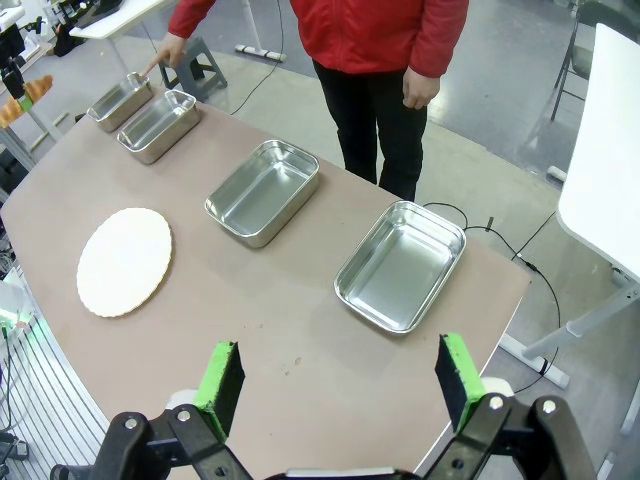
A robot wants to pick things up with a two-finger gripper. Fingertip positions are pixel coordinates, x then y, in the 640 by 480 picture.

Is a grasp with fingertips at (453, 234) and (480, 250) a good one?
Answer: No

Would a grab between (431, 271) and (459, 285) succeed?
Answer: Yes

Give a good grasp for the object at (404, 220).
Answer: [[351, 240], [382, 255]]

